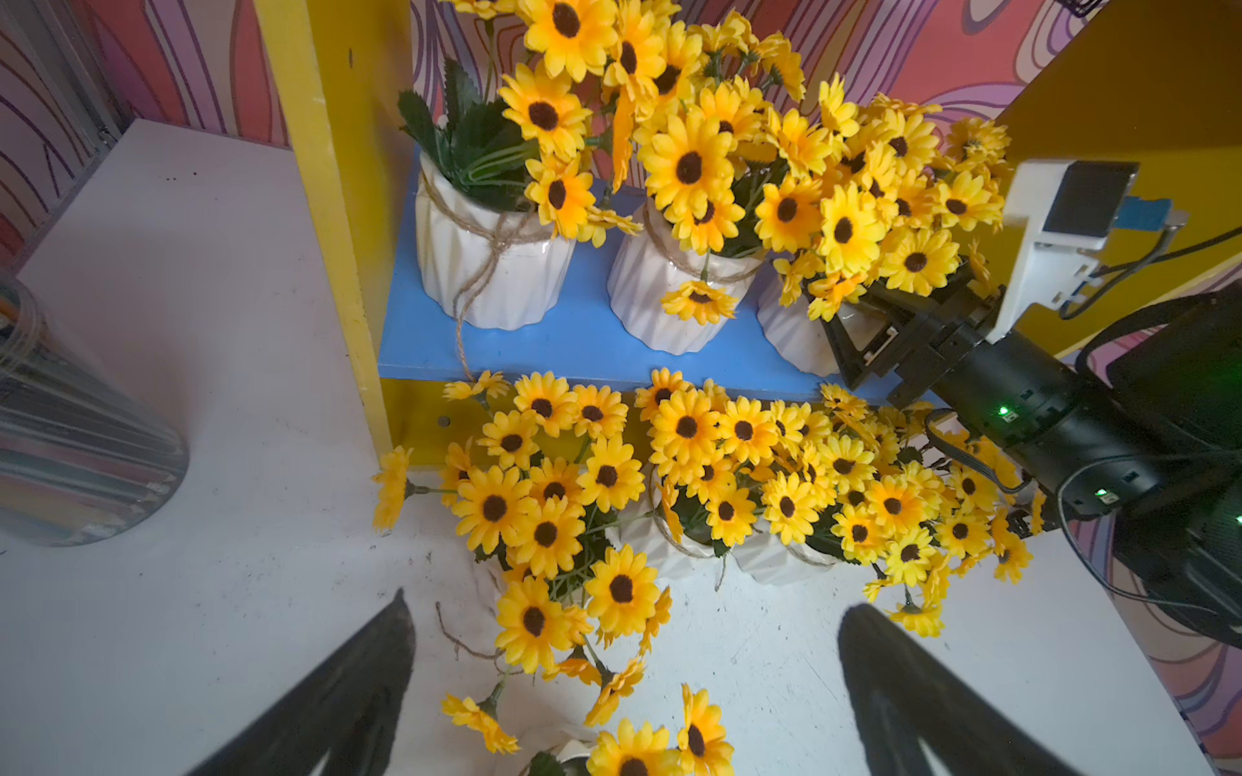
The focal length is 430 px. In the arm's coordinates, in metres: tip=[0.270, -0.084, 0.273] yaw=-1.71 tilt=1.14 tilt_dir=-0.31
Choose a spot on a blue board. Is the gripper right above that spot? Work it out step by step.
Blue board: pixel (589, 308)
Spot straight below the gripper: (524, 675)
Gap right in the picture: about 0.016 m
Gap up in the picture: about 0.203 m
Picture right, in the arm's axes = (cos(yaw), sin(yaw)) = (cos(-1.71), sin(-1.71)) = (-0.139, -0.990)
Picture up, in the arm's axes = (-sin(yaw), cos(yaw)) = (0.990, -0.139)
Move = gap right * picture right + gap up * picture up = 0.016 * (-0.139, -0.990) + 0.203 * (0.990, -0.139) = (0.199, -0.044) m
New position = tip + move = (0.270, -0.084) + (0.199, -0.044) = (0.469, -0.128) m
Length of the move = sqrt(0.199^2 + (-0.044)^2) = 0.204 m
Lined up (within 0.02 m)? 0.204 >= 0.02, so no
